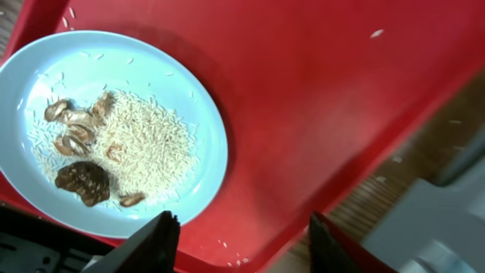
the brown food scrap @ [81, 178] span	4.3 cm
